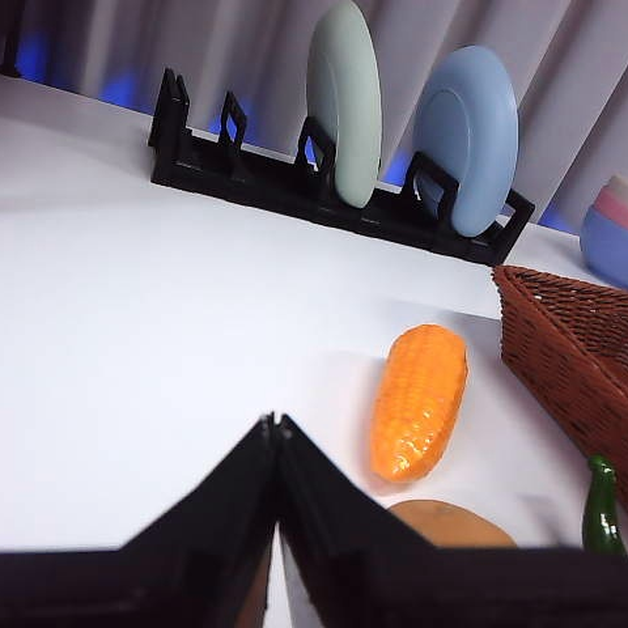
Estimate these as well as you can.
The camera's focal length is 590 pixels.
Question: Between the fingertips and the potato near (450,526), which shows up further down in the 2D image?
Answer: The potato near (450,526).

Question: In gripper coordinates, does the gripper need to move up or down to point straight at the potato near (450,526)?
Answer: Down.

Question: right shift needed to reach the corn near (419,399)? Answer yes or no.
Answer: Yes.

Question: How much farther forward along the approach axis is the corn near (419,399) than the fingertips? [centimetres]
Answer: 15.7 centimetres.

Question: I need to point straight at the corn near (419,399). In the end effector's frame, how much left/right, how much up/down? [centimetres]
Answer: Right: 7.4 centimetres; down: 7.6 centimetres.

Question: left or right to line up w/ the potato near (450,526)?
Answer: Right.

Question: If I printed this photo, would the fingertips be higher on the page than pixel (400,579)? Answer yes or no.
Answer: Yes.

